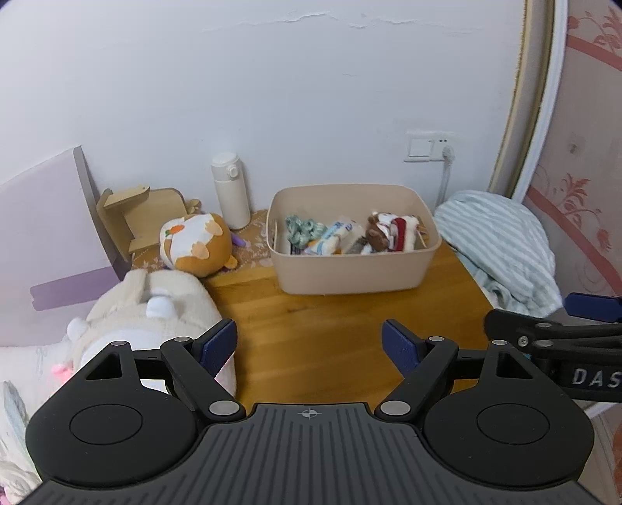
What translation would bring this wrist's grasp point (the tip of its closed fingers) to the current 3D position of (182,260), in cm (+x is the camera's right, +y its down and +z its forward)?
(-25.1, -3.4, 31.1)

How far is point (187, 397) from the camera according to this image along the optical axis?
60mm

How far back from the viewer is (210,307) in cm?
38.5

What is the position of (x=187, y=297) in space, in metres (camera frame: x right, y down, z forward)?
(-0.207, 0.066, 0.381)

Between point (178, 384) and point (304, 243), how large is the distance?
43.6 centimetres

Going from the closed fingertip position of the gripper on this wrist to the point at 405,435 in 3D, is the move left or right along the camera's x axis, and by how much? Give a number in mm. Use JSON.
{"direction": "right", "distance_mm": 25}

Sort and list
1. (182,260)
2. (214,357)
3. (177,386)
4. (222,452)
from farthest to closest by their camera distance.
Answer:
(182,260) → (214,357) → (177,386) → (222,452)

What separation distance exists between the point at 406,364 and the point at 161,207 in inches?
24.29

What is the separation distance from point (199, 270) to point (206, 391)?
440mm

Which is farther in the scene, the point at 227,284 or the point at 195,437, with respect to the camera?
the point at 227,284

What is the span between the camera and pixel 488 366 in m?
0.065

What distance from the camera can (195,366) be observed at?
7.5 cm

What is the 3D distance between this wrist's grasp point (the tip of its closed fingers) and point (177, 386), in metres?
0.078

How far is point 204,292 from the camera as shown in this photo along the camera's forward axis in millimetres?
409

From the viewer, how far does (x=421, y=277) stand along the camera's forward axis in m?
0.428

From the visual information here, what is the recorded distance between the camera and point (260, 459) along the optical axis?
40 mm

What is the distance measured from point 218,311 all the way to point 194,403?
41.0 cm

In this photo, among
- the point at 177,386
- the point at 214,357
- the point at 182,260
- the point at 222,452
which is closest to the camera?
the point at 222,452

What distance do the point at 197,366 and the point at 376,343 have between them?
0.371m

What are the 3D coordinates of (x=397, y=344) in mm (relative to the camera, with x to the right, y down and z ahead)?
(46, 43, 111)

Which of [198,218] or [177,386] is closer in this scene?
[177,386]

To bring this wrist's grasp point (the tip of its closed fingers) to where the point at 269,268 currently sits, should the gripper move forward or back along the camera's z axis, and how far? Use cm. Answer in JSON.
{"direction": "forward", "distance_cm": 37.3}

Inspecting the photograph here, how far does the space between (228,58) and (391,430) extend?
57.8 cm

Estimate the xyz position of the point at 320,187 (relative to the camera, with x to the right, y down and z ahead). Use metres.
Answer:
(0.028, -0.154, 0.499)

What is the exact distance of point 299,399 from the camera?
1.082 feet

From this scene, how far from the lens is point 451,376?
0.080 metres

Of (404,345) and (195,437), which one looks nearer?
(195,437)
